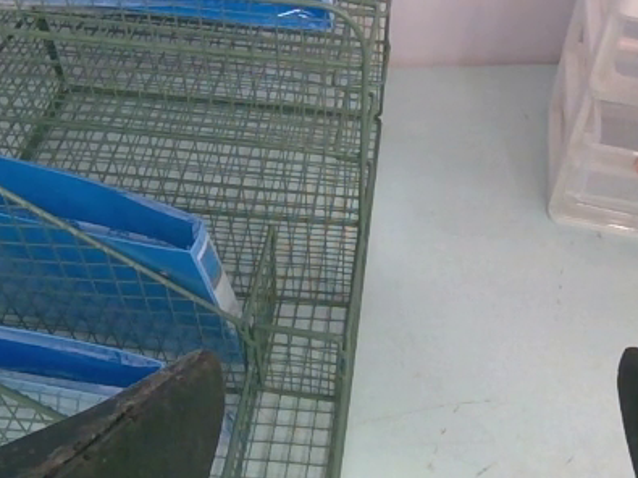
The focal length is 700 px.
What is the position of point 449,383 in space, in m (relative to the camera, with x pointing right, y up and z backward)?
(0.092, -0.102, -0.478)

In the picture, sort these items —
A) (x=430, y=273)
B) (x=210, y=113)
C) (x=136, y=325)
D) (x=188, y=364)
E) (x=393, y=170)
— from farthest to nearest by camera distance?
1. (x=210, y=113)
2. (x=393, y=170)
3. (x=430, y=273)
4. (x=136, y=325)
5. (x=188, y=364)

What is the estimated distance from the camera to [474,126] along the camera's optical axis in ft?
2.165

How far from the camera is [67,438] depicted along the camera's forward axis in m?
0.099

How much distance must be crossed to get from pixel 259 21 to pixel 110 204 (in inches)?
4.86

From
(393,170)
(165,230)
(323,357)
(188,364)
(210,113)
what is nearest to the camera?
(188,364)

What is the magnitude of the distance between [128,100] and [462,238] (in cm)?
34.1

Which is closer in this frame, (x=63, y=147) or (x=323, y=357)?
(x=323, y=357)

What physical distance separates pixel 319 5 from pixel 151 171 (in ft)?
0.993

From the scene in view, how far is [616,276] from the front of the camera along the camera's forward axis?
53.6cm

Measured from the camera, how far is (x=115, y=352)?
0.314 meters

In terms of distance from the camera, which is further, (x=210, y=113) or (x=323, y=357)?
(x=210, y=113)

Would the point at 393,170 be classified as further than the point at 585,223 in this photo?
Yes

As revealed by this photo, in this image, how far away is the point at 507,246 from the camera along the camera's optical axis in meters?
0.560

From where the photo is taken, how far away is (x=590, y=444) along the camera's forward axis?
0.442 meters

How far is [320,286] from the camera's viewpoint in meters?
0.534

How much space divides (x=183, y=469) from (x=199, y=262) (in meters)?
0.248

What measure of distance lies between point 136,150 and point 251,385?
0.270 meters

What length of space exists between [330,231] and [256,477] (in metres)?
0.211

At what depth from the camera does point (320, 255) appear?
55.6 centimetres

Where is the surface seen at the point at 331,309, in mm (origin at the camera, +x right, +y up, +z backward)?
(11, -53, -520)

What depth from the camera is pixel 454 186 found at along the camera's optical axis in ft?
1.994

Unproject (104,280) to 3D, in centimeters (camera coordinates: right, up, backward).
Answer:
(-11.5, -2.3, -40.0)
